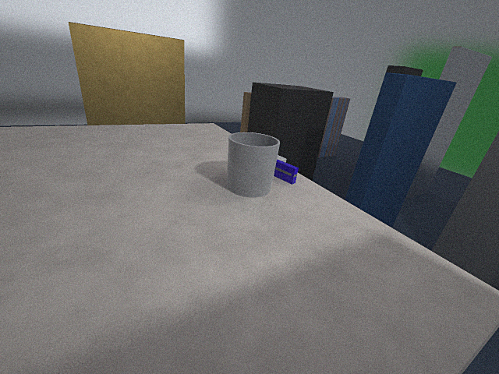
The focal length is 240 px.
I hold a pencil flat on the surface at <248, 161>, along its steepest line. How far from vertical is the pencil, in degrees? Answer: Roughly 2 degrees.
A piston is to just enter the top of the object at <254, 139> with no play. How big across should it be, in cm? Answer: Roughly 9.0 cm.
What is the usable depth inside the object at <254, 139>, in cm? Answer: Roughly 9.9 cm.
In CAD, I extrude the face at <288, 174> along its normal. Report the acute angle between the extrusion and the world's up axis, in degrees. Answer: Roughly 90 degrees.
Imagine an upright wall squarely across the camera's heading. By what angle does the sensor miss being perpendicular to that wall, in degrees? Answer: Roughly 64 degrees.
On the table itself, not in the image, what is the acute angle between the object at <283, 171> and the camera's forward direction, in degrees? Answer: Roughly 47 degrees.
